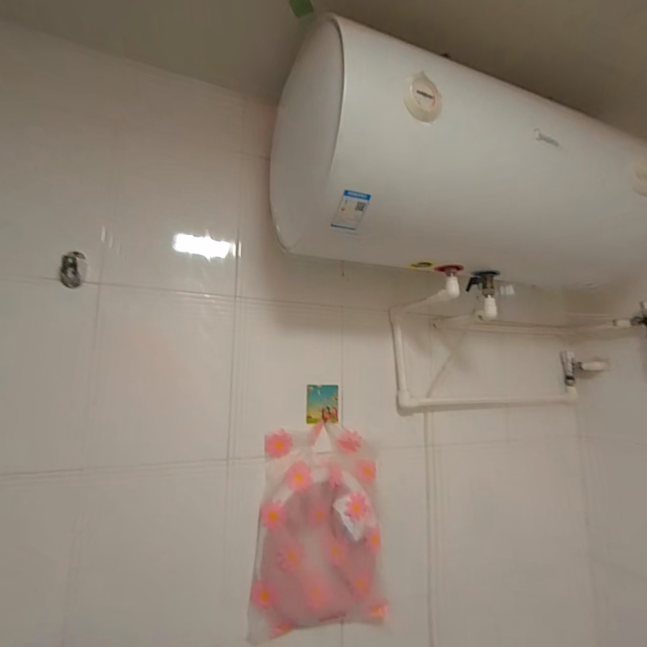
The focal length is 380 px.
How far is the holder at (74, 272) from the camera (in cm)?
68.9
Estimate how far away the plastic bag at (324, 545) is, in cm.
79.1
